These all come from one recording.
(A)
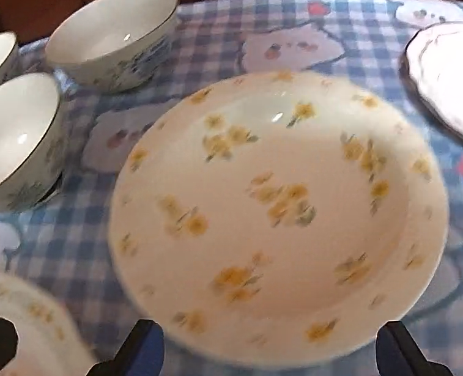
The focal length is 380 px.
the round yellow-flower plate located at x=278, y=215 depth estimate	9 in
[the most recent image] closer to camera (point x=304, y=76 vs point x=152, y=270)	point x=152, y=270
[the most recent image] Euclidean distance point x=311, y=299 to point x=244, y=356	2 in
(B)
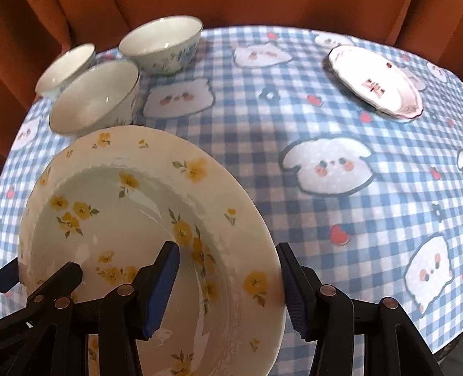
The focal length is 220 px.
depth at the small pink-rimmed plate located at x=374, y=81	11 in
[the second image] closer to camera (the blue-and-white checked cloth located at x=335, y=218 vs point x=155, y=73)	the blue-and-white checked cloth located at x=335, y=218
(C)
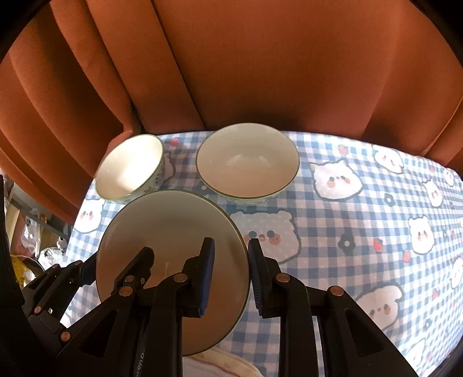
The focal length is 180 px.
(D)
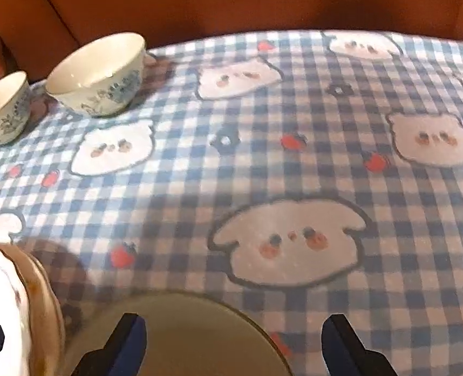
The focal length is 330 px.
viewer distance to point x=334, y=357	4 in
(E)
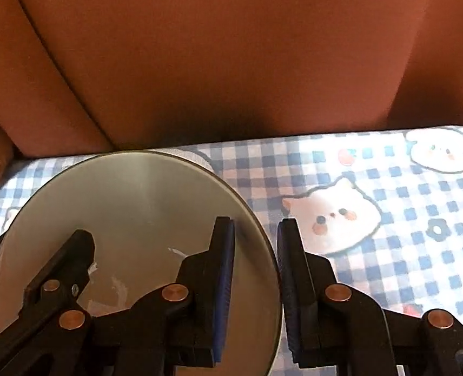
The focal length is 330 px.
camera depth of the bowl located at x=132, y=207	6 in
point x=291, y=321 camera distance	3 in
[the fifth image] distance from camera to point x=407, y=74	12 in
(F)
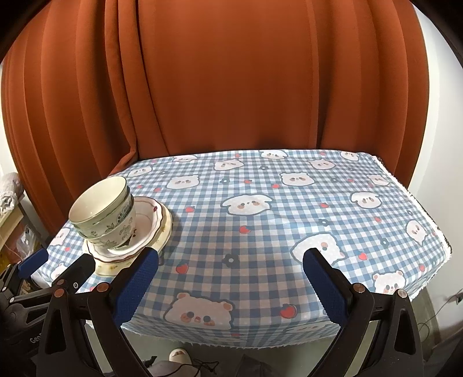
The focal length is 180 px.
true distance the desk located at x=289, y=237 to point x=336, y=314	11 in
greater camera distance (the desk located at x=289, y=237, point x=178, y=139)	point x=178, y=139
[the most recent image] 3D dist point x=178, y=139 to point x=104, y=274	22 in
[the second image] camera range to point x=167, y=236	5 in
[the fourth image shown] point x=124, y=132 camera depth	14 in
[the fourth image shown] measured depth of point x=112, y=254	10 in
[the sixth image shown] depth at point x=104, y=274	9 in
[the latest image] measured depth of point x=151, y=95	21 in
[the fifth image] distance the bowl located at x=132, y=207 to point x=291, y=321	3 in
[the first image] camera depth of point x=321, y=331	7 in
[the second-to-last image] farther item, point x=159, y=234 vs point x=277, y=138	point x=277, y=138
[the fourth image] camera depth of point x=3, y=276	8 in
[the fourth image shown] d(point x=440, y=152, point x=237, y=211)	8 in
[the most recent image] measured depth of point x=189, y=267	11 in
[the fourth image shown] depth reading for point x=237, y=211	11 in
